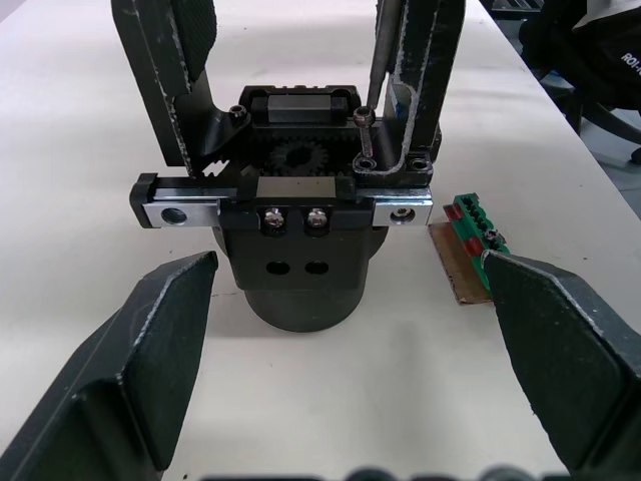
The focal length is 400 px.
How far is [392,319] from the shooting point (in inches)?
5.57

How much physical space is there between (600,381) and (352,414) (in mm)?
74

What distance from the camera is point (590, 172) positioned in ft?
0.65

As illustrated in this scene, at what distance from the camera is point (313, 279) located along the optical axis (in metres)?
0.11

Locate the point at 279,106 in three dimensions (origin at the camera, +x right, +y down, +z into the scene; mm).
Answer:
(-11, -38, 110)

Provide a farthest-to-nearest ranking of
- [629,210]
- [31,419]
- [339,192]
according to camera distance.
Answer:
[629,210] → [339,192] → [31,419]

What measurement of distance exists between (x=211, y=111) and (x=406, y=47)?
0.06m

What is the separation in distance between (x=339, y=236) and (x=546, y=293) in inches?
1.77

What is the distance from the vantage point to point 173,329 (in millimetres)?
73

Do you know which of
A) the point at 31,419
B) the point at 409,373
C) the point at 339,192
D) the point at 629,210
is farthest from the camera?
the point at 629,210

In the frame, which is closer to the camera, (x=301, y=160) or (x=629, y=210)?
(x=301, y=160)

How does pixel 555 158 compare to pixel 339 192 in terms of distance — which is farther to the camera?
pixel 555 158

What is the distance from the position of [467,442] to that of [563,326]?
2.47 inches

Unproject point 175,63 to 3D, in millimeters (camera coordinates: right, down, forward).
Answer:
(-27, -33, 73)

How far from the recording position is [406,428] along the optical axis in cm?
11.7

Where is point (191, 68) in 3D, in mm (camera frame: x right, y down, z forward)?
(-25, -34, 76)

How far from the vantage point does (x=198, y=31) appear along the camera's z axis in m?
0.07

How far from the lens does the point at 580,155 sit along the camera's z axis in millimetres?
207

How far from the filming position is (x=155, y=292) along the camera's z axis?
0.07 metres

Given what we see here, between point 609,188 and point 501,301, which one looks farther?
point 609,188

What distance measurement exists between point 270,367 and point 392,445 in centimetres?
4.4

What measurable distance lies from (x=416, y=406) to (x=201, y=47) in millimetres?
113

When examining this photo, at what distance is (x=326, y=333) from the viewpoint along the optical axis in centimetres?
13.7
